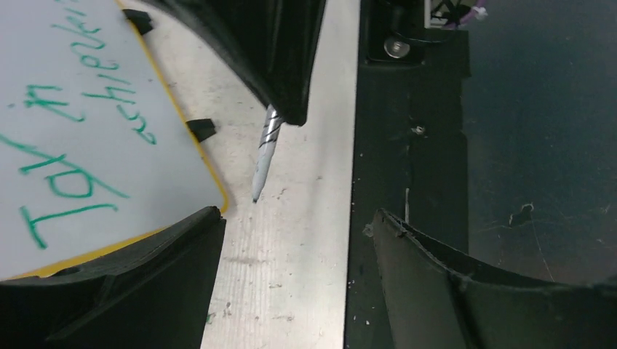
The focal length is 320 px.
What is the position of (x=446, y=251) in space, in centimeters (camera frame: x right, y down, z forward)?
(4.1, 2.1, 9.2)

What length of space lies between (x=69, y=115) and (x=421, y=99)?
35.2cm

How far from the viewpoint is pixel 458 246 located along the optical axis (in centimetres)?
34.9

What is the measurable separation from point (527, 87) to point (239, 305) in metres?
0.42

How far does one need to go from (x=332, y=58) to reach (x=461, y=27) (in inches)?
6.55

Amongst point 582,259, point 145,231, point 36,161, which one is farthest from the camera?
point 582,259

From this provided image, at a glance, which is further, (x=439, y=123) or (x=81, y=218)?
(x=439, y=123)

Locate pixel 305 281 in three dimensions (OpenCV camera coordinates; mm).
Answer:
(-2, 113, 346)

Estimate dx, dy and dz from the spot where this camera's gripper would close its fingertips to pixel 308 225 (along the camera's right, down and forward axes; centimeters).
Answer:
(0.7, 3.6, 20.6)

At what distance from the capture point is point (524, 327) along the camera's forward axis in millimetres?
49

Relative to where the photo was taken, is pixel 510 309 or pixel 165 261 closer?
pixel 510 309

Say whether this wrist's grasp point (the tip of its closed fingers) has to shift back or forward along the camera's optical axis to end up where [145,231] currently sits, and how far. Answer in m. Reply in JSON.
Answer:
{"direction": "forward", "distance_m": 0.099}

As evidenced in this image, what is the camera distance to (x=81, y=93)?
0.26 meters

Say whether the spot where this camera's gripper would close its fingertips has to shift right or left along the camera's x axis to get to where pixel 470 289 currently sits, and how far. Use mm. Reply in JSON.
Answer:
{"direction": "right", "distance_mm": 36}

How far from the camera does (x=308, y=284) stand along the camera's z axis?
0.35 m

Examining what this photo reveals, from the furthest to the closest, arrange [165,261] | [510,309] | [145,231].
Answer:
[145,231] → [165,261] → [510,309]

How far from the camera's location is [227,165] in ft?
1.20

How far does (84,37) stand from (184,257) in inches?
11.82

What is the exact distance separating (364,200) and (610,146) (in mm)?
296

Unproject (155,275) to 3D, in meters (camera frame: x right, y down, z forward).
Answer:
(-0.041, 0.026, 0.085)

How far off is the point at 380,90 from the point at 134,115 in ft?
0.88

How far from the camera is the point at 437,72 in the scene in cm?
38.0

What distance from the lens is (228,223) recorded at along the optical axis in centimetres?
35.6

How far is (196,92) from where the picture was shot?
0.38 metres

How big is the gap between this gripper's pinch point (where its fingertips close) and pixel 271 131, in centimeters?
6.2

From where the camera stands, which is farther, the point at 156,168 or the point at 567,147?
the point at 567,147

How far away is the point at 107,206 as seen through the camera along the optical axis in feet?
0.77
